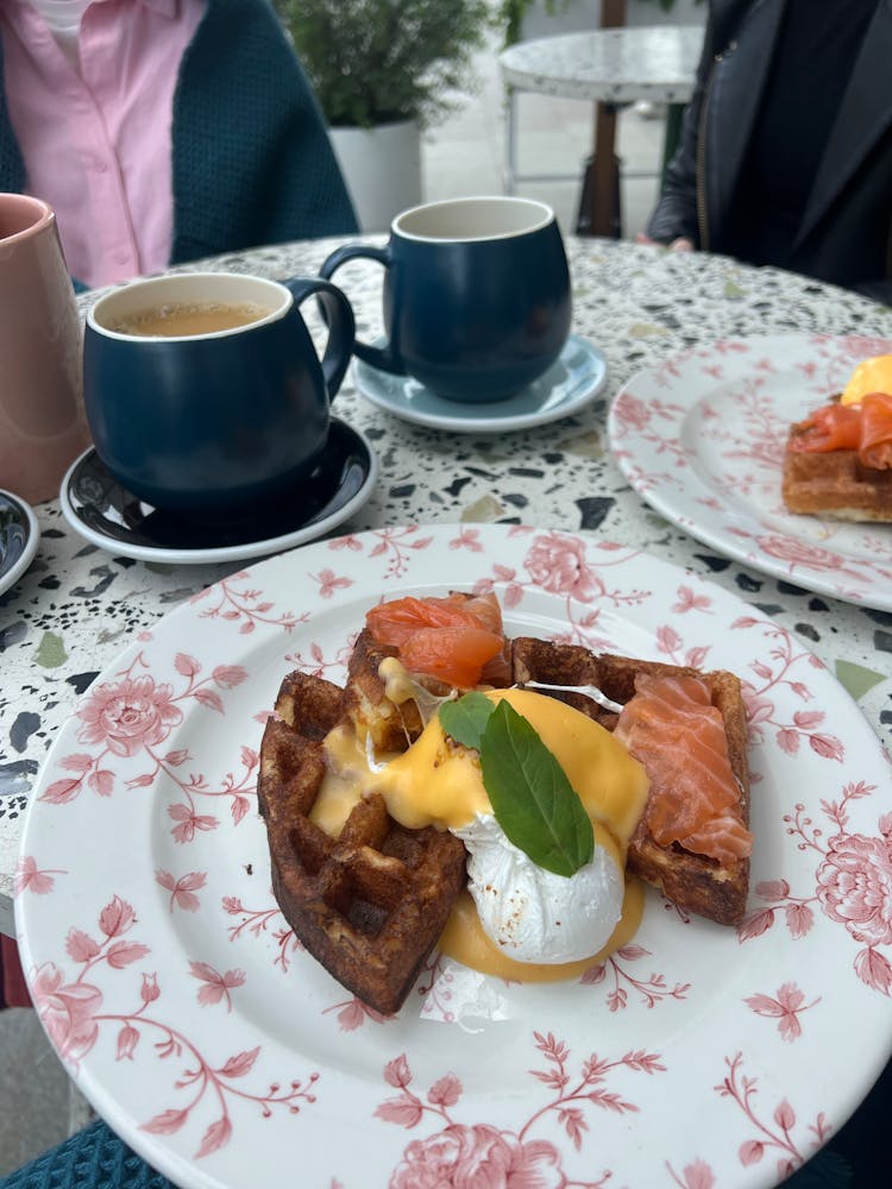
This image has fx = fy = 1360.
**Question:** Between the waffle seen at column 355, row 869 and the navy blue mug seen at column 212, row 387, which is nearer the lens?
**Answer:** I'd say the waffle.

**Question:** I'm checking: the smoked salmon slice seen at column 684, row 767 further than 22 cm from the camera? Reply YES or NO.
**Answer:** YES

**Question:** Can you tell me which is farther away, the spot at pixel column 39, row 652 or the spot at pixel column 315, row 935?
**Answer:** The spot at pixel column 39, row 652 is further away.

